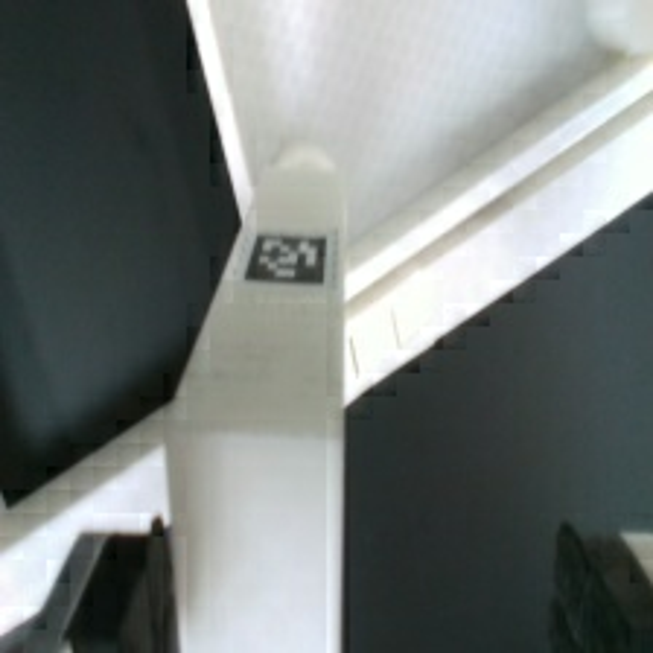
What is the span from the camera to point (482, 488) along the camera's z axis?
25.8cm

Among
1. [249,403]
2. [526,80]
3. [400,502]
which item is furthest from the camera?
[400,502]

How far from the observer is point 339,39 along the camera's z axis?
0.680 feet

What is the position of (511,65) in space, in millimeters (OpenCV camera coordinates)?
(86, -69, 221)

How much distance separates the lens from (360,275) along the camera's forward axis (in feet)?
0.659

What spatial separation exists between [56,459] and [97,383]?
0.029 meters

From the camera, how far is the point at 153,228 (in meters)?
0.209

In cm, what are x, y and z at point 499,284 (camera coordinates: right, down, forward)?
(7.6, -0.9, 20.8)

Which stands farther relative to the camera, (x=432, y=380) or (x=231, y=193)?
(x=432, y=380)

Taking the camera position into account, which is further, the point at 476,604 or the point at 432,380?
the point at 476,604

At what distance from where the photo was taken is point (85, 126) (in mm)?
199

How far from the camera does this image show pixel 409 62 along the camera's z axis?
21.3 cm

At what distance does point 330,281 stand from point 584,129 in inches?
5.99

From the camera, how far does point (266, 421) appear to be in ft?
0.266

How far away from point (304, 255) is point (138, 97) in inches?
4.53

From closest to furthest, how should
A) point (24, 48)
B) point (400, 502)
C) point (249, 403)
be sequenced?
point (249, 403) → point (24, 48) → point (400, 502)

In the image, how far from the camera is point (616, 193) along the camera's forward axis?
0.212 meters

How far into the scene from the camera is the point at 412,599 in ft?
0.858

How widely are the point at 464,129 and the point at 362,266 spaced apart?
2.62 inches

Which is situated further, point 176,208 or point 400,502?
point 400,502

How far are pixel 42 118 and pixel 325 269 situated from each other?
0.148 meters

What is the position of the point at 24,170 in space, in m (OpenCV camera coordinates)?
(-0.131, -0.036, 0.197)

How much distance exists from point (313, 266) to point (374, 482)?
14.0cm
